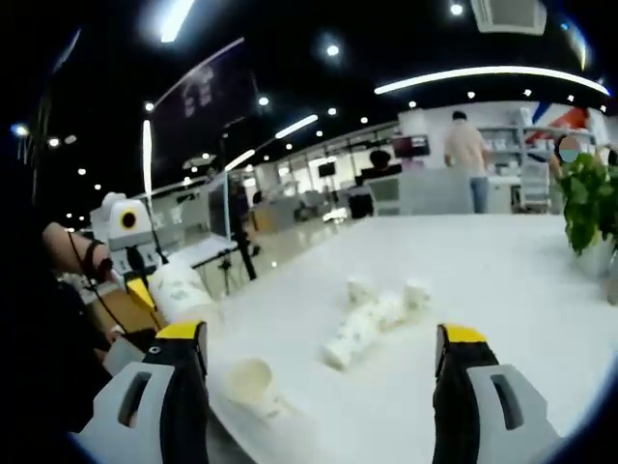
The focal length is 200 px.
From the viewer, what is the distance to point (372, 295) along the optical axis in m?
0.367

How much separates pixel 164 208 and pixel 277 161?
11.160 ft

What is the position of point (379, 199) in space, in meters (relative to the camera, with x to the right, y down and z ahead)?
(0.642, -0.380, 2.101)

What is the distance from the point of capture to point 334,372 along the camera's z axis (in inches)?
10.64

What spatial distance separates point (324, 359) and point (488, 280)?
0.412 meters

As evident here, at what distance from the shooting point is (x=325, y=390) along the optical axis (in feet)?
0.783

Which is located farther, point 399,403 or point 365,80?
point 365,80

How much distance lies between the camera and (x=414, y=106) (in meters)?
3.885

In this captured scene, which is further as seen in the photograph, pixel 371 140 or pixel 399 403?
pixel 371 140

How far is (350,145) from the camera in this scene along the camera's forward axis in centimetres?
519.2

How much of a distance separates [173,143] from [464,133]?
2.635 meters

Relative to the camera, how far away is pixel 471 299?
331mm

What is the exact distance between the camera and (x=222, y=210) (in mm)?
626

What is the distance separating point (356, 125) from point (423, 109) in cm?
188.9

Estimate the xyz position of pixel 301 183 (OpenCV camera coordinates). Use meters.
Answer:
(-0.483, -1.401, 5.382)

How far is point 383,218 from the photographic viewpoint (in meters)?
1.185

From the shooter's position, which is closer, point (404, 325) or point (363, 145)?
point (404, 325)

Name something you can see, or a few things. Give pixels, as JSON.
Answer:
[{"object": "white table", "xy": [503, 280]}]
